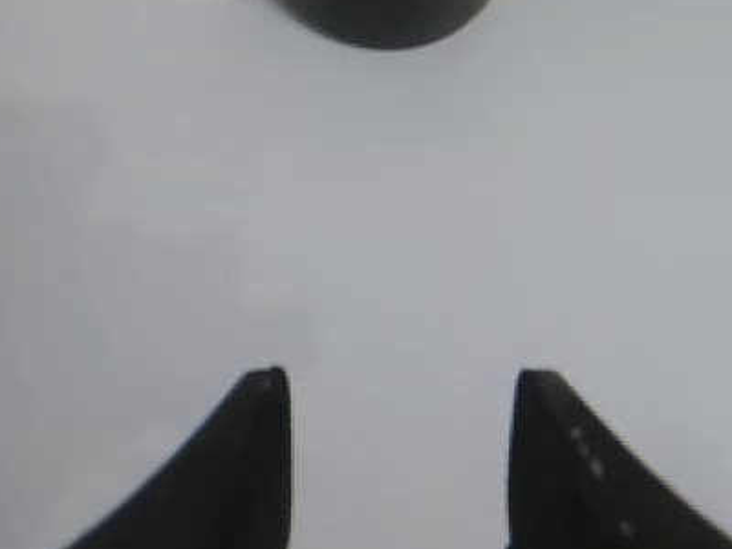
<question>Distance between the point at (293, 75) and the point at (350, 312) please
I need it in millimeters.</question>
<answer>roughly 89 mm</answer>
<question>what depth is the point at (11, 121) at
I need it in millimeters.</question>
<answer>roughly 318 mm</answer>
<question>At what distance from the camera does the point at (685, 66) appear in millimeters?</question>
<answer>roughly 329 mm</answer>
